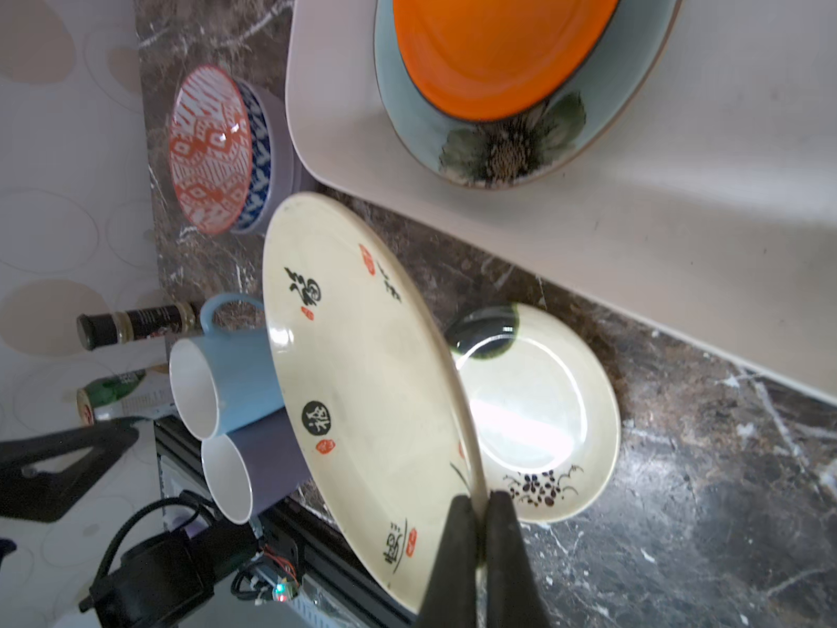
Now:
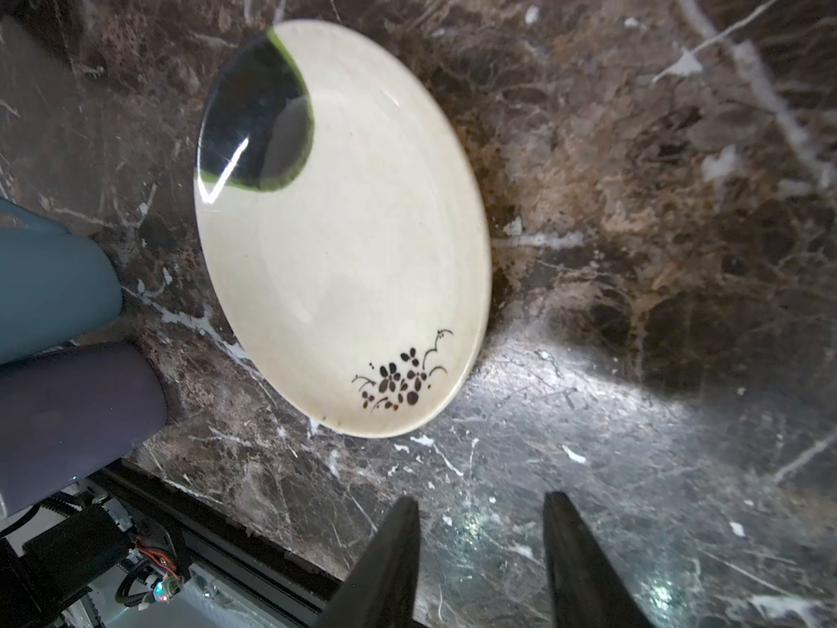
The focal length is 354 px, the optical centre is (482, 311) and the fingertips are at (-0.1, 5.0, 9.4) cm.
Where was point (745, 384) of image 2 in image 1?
[753, 538]
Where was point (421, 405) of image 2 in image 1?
[556, 508]
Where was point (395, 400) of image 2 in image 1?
[535, 499]
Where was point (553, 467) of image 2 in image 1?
[632, 560]
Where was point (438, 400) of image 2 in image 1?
[572, 509]
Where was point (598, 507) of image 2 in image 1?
[659, 591]
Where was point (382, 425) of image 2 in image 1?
[527, 514]
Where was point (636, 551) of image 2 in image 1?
[680, 623]
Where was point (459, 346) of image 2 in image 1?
[588, 479]
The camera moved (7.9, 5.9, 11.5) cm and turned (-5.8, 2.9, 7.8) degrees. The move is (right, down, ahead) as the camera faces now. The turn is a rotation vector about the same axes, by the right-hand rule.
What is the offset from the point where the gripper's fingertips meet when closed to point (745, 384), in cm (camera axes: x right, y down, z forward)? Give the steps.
Match in image 1: (753, 538)
Lens distortion: small, but non-square pixels can throw off triangulation
Estimated depth: about 10.9 cm
Right of the camera = (x - centre x) * depth / focal length = (745 - 482) * 10.9 / 354 = 8.1 cm
Down from the camera = (y - centre y) * depth / focal length = (384 - 311) * 10.9 / 354 = 2.2 cm
Offset = (right, down, depth) - fingertips = (8.1, 2.2, 10.9) - (-0.1, 5.0, 9.4) = (8.2, -2.8, 1.5) cm
If I closed now, would that point be between the fingertips? no
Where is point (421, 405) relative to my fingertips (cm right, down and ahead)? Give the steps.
Match in image 1: (556, 508)
Lens distortion: small
Corrected for the turn = (556, 508) rotated by (5.8, -2.9, -7.8) degrees = (557, 452)
Disparity in x = 557 - 421 = 136 px
Pixels from centre = 557 - 482 = 75 px
Depth = (focal length * move right - pixels from centre * move ahead) / disparity = (354 * 7.9 - 75 * 11.5) / 136 = (2796.6 - 862.5) / 136 = 1934.1 / 136 = 14.2 cm
Right of the camera: about -2.5 cm
Down from the camera: about 3.6 cm
Offset = (right, down, depth) - fingertips = (-2.5, 3.6, 14.2) - (-0.1, 5.0, 9.4) = (-2.4, -1.4, 4.8) cm
If I closed now, would that point be between the fingertips? no
